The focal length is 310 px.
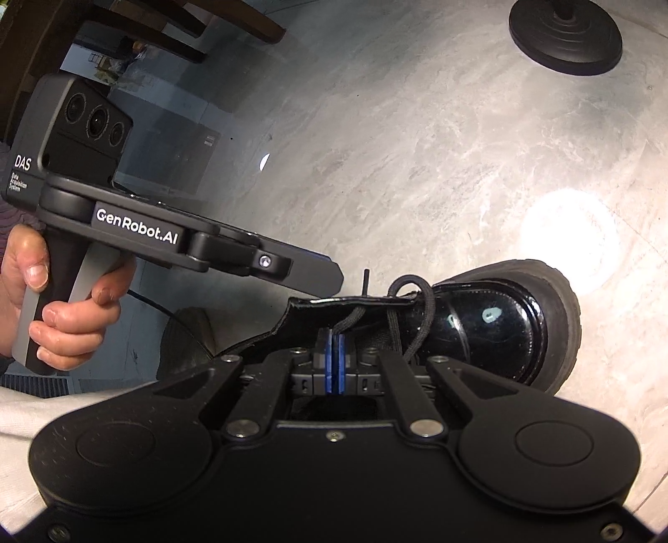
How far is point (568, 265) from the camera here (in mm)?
172

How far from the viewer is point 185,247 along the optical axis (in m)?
0.132

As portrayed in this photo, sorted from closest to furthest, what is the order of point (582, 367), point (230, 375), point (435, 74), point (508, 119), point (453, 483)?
point (453, 483) → point (230, 375) → point (582, 367) → point (508, 119) → point (435, 74)

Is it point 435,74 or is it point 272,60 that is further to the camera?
point 272,60

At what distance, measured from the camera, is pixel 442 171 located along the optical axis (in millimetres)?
238

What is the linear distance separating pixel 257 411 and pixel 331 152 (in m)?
0.295

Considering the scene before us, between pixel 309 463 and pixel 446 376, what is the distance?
0.151 feet

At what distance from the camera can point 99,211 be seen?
109 millimetres

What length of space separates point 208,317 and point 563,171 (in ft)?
1.521

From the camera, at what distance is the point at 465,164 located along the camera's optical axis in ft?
0.744

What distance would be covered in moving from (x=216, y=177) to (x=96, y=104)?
321 mm

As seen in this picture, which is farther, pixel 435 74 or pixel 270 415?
pixel 435 74

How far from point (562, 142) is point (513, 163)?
0.047 m

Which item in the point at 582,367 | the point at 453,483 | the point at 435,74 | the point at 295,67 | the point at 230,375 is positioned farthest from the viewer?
the point at 295,67

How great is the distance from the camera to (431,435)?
0.054 meters

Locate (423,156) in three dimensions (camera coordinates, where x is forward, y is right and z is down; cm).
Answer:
(25.1, 7.5, -9.5)

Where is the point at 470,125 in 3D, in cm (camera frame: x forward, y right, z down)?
(22.5, 11.3, -11.8)

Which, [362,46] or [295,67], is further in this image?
[295,67]

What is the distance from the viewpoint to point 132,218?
0.385ft

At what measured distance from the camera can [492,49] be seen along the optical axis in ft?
0.698

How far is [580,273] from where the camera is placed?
16.6cm

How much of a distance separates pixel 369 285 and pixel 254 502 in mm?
237

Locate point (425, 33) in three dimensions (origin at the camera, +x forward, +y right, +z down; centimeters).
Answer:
(25.8, 9.6, -25.2)
